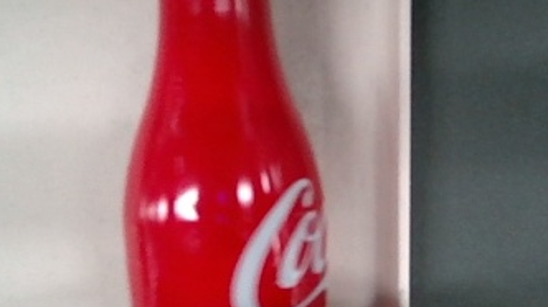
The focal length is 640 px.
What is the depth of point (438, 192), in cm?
19.2
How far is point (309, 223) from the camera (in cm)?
15.2
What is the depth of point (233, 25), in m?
0.148
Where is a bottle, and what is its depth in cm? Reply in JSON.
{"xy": [225, 228], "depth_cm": 14.2}
